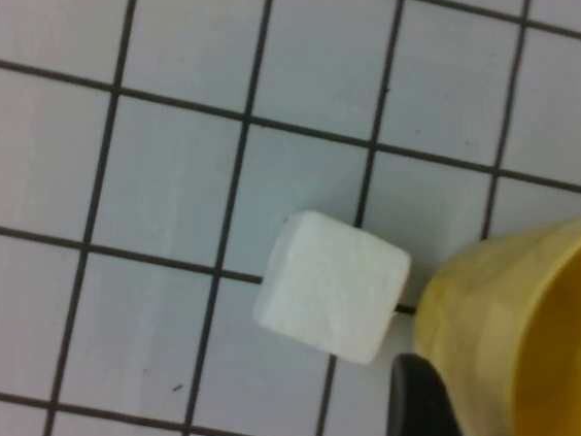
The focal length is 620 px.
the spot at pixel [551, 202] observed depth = 222 millimeters
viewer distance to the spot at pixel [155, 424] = 206 millimeters
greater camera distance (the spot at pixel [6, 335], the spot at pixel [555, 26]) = the spot at pixel [555, 26]
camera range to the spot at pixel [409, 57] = 215 millimeters
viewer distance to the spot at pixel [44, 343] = 196 millimeters
